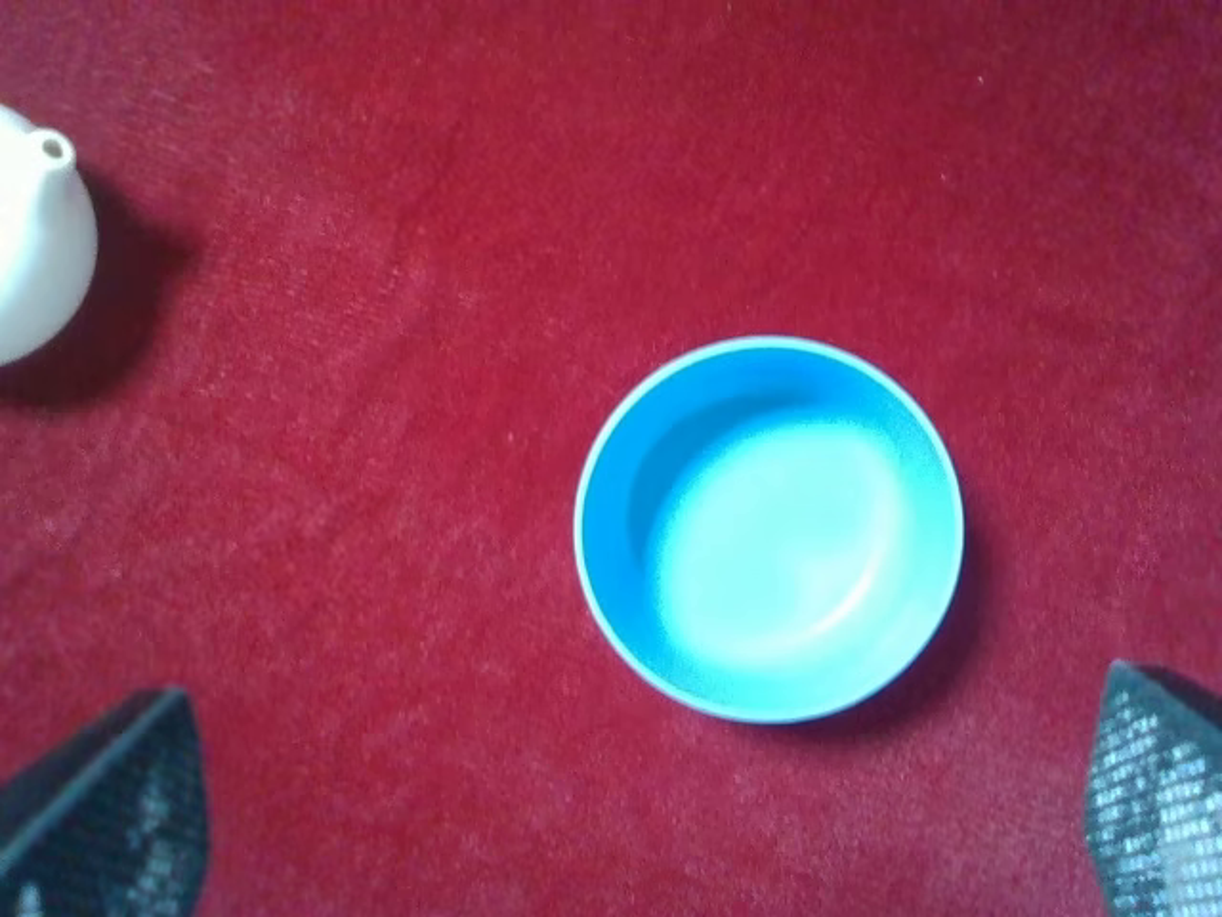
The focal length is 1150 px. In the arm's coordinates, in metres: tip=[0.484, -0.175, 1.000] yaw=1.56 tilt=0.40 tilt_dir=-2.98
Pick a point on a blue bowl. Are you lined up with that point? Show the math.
Blue bowl: pixel (770, 514)
Where the gripper would land: (675, 557)
Error right in the image ≈ 0.033 m
Error up in the image ≈ 0.014 m
Image right, in the arm's axes = (cos(yaw), sin(yaw)) = (cos(1.56), sin(1.56)) = (0.011, 1.000)
Image up, in the arm's axes = (-sin(yaw), cos(yaw)) = (-1.000, 0.011)
Move = error right × image right + error up × image up = 0.033 × (0.011, 1.000) + 0.014 × (-1.000, 0.011) = (-0.014, 0.033) m
Goal = tip + move = (0.484, -0.175) + (-0.014, 0.033) = (0.470, -0.142) m
Length of the move = √((-0.014)² + 0.033²) = 0.036 m
Lined up (within 0.02 m)? 0.036 ≥ 0.02, so no
